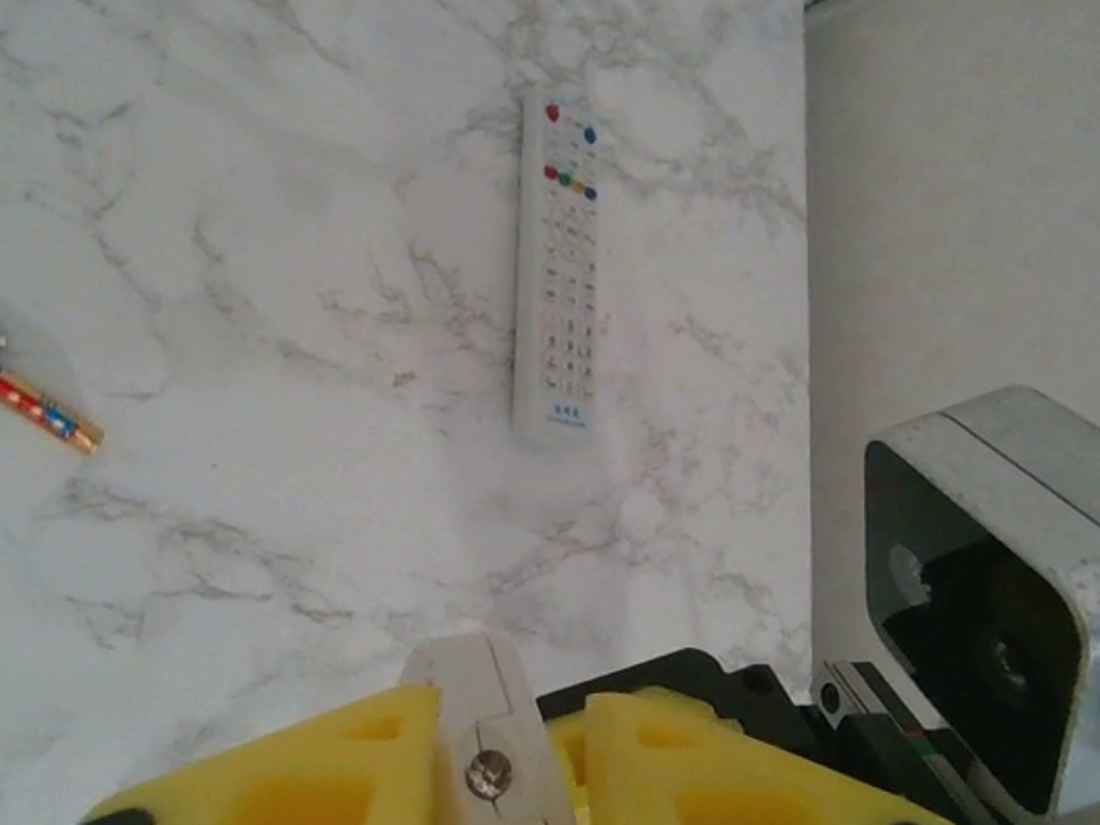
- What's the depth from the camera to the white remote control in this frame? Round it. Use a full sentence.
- The white remote control has a depth from the camera of 42 cm.
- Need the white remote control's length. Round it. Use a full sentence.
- The object referred to as the white remote control is roughly 18 cm long.
